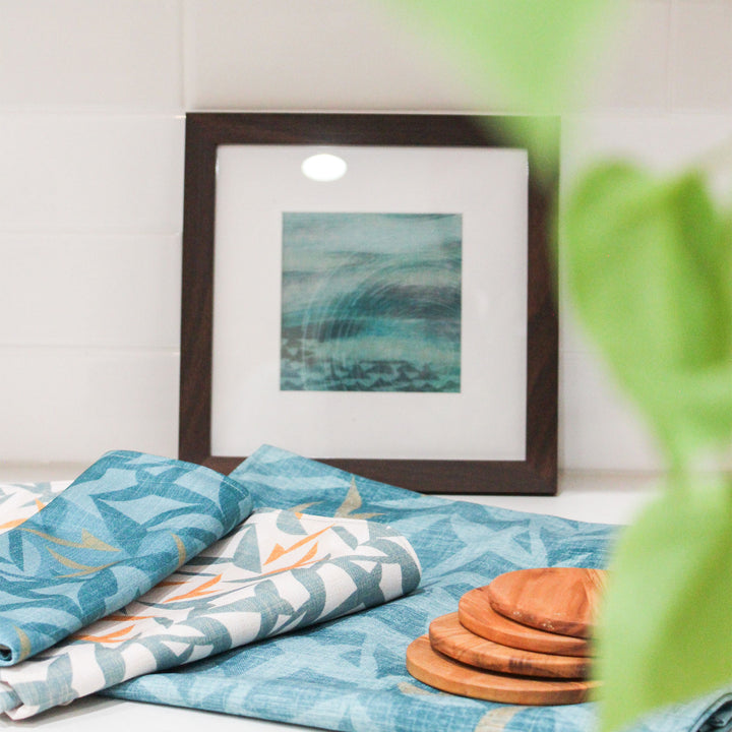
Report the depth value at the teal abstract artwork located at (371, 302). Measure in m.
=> About 0.898 m.
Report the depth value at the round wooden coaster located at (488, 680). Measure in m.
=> About 0.534 m.
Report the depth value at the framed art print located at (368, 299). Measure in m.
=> About 0.898 m.
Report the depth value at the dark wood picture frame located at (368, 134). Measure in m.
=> About 0.902 m.
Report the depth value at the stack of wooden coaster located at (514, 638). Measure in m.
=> About 0.544 m.
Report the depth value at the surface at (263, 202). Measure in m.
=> About 0.906 m.
